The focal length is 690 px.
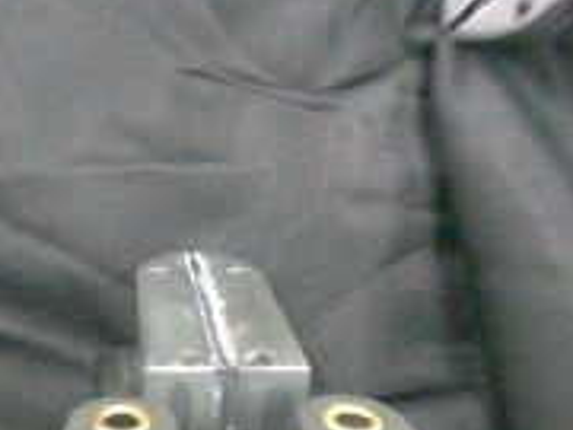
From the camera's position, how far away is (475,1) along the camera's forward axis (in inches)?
5.98

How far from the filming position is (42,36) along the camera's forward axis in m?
0.127

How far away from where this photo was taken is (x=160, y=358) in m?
0.078

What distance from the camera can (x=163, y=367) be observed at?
0.077m

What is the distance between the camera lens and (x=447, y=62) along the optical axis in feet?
0.490

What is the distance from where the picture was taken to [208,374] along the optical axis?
77 millimetres

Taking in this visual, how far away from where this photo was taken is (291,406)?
8.0cm

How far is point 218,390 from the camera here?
7.8 cm
